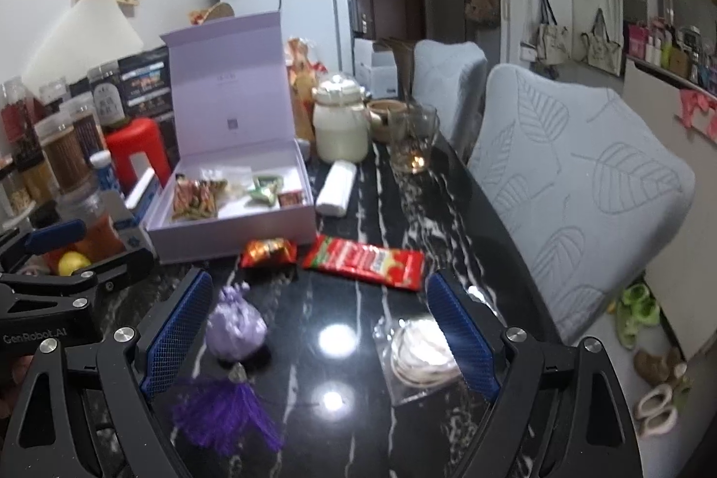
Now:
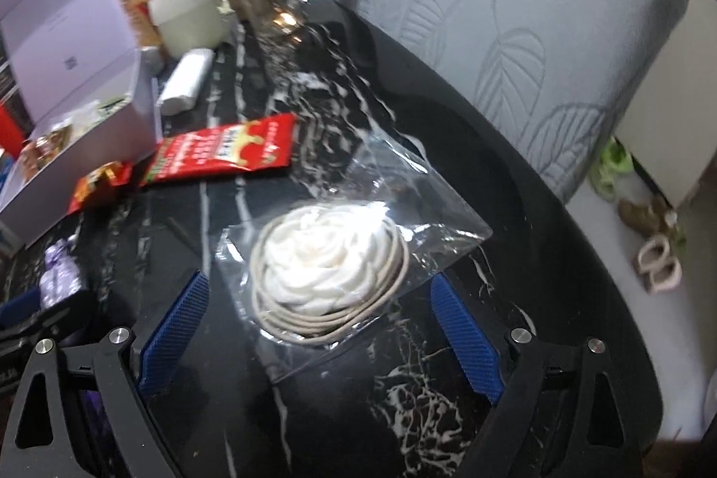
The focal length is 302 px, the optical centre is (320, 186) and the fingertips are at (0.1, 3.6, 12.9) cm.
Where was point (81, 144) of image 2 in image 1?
[261, 216]
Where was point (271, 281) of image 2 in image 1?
[405, 354]
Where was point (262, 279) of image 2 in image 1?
[399, 351]
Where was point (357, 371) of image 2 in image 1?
[438, 406]
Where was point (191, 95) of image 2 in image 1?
[345, 207]
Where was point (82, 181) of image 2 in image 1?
[256, 244]
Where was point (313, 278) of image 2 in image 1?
[430, 355]
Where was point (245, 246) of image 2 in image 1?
[387, 330]
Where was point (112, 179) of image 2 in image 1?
[287, 255]
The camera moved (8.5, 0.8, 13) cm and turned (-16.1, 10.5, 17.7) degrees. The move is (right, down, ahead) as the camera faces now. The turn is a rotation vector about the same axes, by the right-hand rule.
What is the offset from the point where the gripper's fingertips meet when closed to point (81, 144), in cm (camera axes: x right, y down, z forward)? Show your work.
Same point in image 1: (261, 216)
Lens distortion: too large to triangulate
Estimated depth ~ 21.0 cm
Right of the camera ~ -21.8 cm
Down from the camera ~ -3.8 cm
From the fingertips = (right, down, depth) - fingertips = (-21.8, -3.8, 21.0) - (0.1, 3.6, 12.9) = (-21.9, -7.4, 8.1) cm
Is that point where the fingertips would close? no
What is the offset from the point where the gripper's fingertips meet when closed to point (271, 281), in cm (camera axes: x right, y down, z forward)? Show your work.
Same point in image 1: (405, 354)
Lens distortion: too large to triangulate
Estimated depth ~ 13.8 cm
Right of the camera ~ -2.3 cm
Down from the camera ~ 4.6 cm
From the fingertips = (right, down, depth) - fingertips = (-2.3, 4.6, 13.8) - (0.1, 3.6, 12.9) = (-2.4, 1.0, 0.9) cm
Is that point where the fingertips would close? maybe
